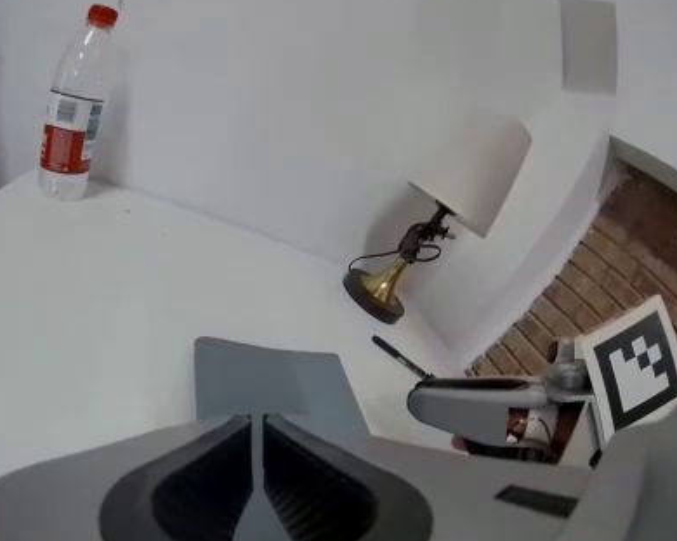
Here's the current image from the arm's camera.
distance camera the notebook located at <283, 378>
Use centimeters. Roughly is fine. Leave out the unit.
21
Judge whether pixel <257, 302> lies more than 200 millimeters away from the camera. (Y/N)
Y.
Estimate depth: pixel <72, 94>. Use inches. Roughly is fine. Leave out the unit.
6
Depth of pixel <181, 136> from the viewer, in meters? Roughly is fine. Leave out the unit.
0.31
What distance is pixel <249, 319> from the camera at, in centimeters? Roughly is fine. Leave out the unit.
26
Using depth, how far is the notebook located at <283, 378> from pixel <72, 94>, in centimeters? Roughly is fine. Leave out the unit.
36
